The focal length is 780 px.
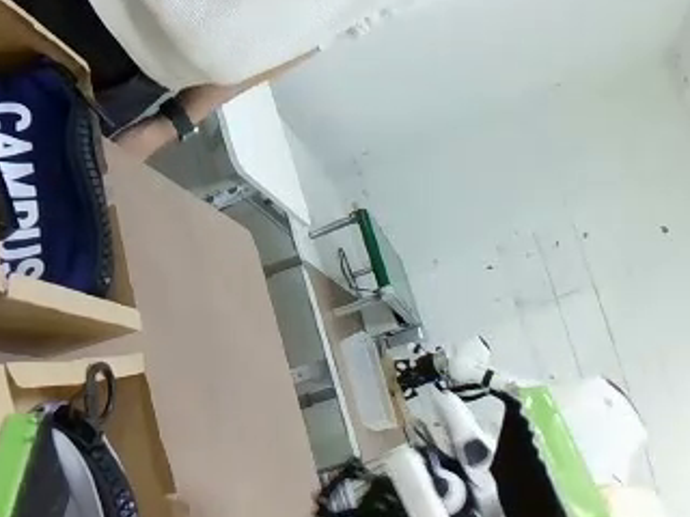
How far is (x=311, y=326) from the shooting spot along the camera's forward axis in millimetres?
2390

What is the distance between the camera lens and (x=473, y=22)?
3111 millimetres

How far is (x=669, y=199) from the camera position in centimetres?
353.0

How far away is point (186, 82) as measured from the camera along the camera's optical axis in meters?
0.933

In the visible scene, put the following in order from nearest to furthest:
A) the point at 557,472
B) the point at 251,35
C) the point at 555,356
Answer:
the point at 557,472 → the point at 251,35 → the point at 555,356

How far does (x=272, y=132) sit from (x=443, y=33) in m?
1.482

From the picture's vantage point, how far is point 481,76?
3.477 metres

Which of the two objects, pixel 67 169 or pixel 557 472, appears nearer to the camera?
pixel 557 472

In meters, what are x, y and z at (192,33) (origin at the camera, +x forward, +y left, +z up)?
(0.852, 0.170, 0.256)

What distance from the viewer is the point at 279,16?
86.4 centimetres

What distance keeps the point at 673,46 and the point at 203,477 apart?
3556mm

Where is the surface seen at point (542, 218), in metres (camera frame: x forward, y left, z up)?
(3.653, -0.943, 0.182)

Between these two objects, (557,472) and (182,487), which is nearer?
(557,472)

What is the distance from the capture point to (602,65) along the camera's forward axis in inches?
141.93

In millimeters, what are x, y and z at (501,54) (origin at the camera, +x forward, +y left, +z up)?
(3368, -711, 894)

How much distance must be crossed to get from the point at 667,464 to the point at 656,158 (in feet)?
4.694

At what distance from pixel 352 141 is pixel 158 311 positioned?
2.953m

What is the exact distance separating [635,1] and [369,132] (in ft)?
4.530

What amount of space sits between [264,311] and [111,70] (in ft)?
1.489

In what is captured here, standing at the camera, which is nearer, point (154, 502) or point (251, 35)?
point (154, 502)

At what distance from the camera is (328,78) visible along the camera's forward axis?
3.191 meters

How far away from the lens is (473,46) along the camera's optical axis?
10.661ft

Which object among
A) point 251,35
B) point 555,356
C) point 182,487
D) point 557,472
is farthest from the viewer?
point 555,356
